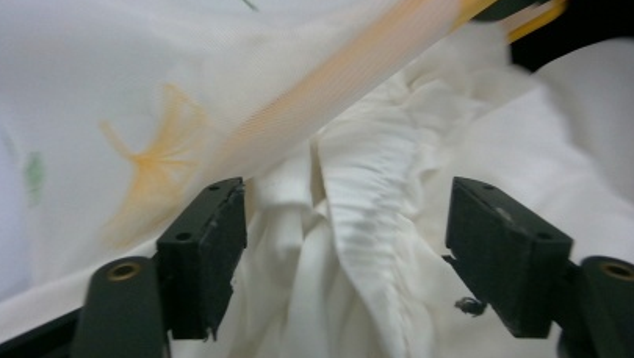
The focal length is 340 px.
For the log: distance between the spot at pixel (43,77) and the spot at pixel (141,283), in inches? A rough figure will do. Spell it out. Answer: ten inches
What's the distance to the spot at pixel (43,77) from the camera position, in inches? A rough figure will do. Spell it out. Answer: nine inches
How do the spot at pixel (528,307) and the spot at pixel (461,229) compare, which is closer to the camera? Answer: the spot at pixel (528,307)
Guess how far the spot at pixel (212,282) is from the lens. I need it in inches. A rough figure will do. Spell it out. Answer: three inches
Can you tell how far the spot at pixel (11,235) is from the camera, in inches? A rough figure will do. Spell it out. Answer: eight inches
